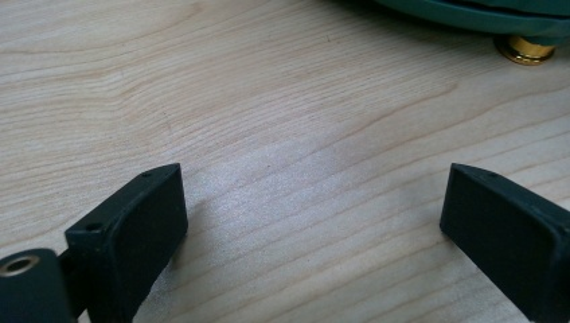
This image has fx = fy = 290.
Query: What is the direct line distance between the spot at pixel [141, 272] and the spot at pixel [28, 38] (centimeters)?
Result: Best guess: 14.4 cm.
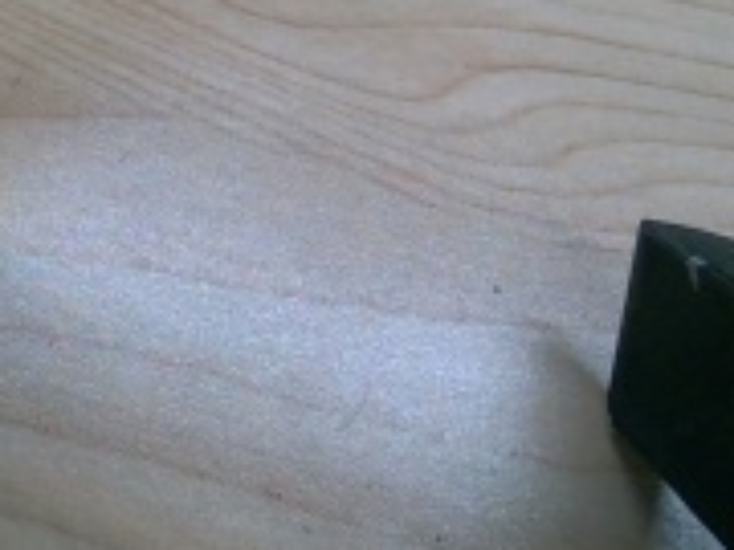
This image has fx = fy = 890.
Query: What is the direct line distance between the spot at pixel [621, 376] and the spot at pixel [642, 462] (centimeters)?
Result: Best guess: 1.2 cm.
